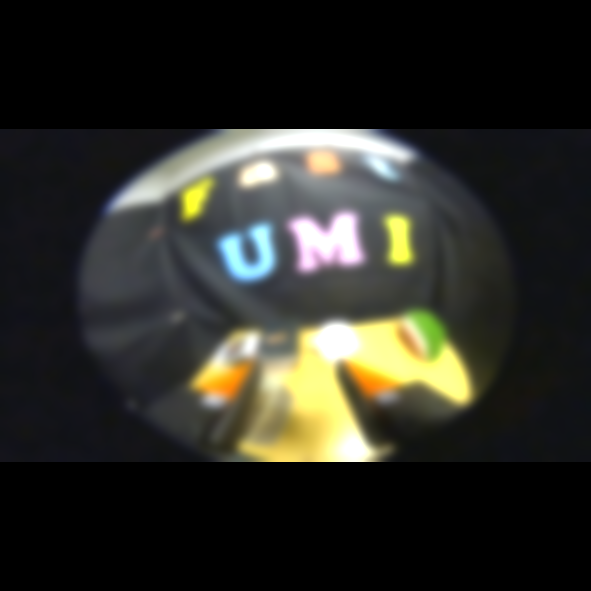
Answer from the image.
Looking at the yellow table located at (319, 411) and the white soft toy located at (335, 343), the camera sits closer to the yellow table.
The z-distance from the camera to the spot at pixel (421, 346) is 38 centimetres.
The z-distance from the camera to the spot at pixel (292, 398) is 40 centimetres.
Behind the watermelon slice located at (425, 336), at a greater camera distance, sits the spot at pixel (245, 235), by 32 centimetres.
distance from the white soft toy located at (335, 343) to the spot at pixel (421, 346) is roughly 33 centimetres
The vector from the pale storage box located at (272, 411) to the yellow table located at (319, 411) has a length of 18 centimetres.
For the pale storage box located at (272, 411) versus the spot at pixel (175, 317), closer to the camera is the pale storage box located at (272, 411).
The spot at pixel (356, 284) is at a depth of 79 centimetres.
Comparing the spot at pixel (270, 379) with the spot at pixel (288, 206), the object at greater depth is the spot at pixel (288, 206).
